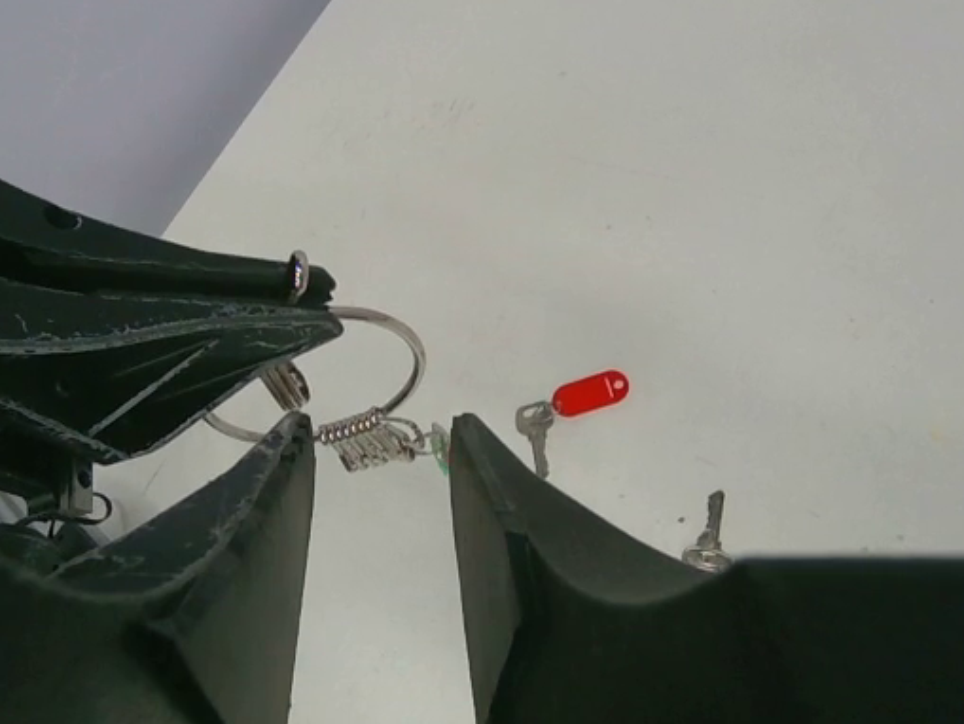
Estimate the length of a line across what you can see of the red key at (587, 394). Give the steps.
Actual size ≈ 4.9 cm
Edge pixels: (553, 406), (628, 381)
Apparent size = √((628 - 553)² + (406 - 381)²) = 79 px
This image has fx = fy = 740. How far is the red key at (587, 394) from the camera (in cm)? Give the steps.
Depth = focal length × actual size / apparent size = 740 × 4.9 / 79 = 45.9 cm
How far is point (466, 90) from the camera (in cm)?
66.4
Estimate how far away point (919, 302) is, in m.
0.399
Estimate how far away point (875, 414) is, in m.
0.385
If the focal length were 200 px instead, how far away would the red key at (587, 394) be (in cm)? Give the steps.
Depth = focal length × actual size / apparent size = 200 × 4.9 / 79 = 12.4 cm
